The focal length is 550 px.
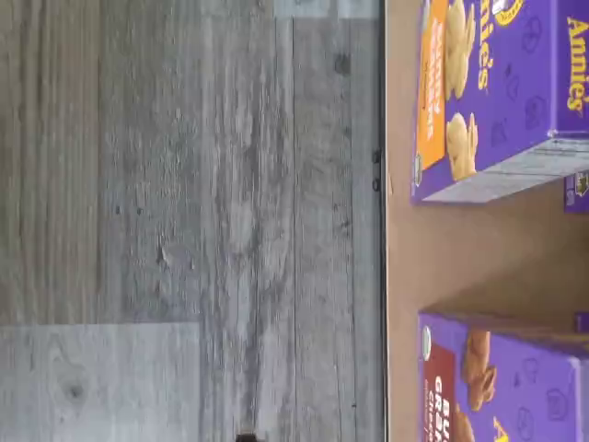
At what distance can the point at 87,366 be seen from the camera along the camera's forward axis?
43.9 cm

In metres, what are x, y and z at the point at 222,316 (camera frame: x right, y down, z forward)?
(-0.064, 0.068, 0.440)

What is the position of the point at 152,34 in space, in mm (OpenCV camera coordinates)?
(-120, -157, 447)

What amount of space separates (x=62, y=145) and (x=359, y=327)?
0.276m

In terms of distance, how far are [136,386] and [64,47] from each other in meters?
0.275

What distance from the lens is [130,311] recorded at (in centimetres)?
44.0

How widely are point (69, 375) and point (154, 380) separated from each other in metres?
0.066

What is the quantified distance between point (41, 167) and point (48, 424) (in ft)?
0.661

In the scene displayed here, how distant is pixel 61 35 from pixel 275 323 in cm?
28.7

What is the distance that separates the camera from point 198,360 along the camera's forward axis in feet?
1.442

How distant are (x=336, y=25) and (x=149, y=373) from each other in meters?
0.315

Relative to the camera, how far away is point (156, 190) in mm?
440

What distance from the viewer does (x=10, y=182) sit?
0.440 m

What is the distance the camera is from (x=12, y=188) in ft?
1.445

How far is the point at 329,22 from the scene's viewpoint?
0.451 meters

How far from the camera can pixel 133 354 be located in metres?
0.440

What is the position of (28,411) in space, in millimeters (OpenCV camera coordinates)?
(-214, 140, 436)

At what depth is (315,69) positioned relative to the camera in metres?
0.447
